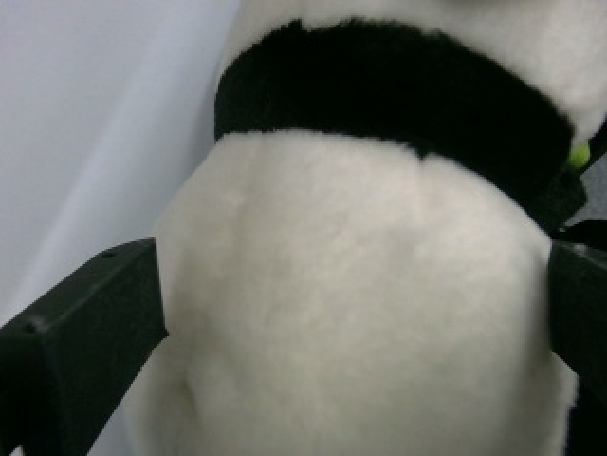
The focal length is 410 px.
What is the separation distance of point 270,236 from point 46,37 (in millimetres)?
218

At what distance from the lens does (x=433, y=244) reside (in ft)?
0.320

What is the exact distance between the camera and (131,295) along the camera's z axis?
80 mm

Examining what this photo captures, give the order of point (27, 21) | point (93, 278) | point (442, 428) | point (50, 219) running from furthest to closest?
point (27, 21) > point (50, 219) > point (442, 428) > point (93, 278)

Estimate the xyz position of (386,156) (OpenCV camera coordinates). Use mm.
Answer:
(22, -19, 107)

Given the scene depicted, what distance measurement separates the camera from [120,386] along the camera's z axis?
76 millimetres

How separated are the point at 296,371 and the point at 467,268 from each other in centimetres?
4.7

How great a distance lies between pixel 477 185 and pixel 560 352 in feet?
0.143

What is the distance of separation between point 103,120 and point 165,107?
0.108 ft

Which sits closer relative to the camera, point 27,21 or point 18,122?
point 18,122

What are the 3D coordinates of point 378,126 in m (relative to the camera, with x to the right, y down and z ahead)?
(0.020, -0.027, 0.111)

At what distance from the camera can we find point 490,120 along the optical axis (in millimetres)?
110

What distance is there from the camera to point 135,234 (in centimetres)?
20.1

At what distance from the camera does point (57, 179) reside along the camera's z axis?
20.4 centimetres

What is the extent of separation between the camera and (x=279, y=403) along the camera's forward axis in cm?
9.8

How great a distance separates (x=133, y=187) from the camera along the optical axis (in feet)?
0.688

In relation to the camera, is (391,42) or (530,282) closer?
(530,282)

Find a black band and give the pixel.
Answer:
[395, 86]
